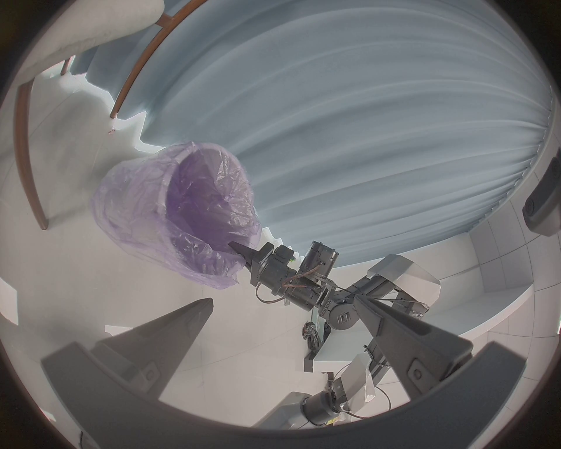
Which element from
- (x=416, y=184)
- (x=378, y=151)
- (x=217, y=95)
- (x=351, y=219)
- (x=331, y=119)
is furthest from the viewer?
(x=351, y=219)

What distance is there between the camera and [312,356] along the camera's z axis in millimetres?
1238

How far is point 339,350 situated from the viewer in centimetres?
123.6

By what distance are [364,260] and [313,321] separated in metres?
1.13

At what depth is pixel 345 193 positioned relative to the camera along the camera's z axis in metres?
0.76

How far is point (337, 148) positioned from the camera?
18.04 inches

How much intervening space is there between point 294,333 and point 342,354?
1.909ft

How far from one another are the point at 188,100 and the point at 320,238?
1.22 metres

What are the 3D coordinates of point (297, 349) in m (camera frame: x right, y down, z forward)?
(0.155, 1.115, 1.116)

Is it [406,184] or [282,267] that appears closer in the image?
[282,267]

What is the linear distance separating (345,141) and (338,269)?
2.19 m

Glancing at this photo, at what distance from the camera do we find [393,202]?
31.02 inches

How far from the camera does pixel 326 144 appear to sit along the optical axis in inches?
18.20

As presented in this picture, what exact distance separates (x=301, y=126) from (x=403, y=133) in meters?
0.36

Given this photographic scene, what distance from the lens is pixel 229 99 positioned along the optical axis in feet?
1.21

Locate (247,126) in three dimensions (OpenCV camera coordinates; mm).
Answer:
(-98, -290, 390)

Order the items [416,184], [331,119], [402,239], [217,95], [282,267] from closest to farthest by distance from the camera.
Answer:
[282,267] → [217,95] → [331,119] → [416,184] → [402,239]

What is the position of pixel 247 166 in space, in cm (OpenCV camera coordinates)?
(-13.0, -23.5, 56.9)

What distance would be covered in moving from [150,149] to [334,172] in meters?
0.77

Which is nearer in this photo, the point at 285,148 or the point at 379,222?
the point at 285,148

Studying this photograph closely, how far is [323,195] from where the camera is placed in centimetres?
78.4

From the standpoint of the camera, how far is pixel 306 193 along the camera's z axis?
68.6 cm
